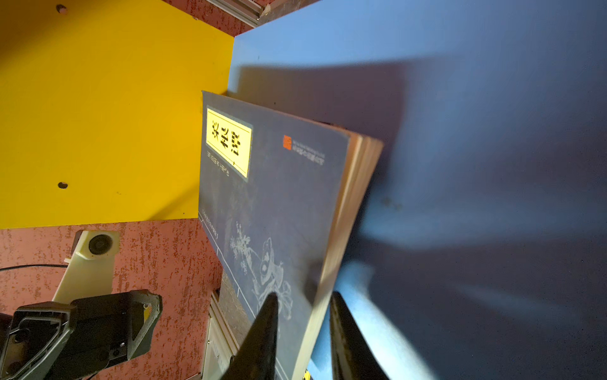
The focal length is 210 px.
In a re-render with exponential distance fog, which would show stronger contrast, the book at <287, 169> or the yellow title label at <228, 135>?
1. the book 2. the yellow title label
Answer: 1. the book
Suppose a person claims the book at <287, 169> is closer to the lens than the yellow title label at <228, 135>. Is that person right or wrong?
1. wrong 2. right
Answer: 2. right
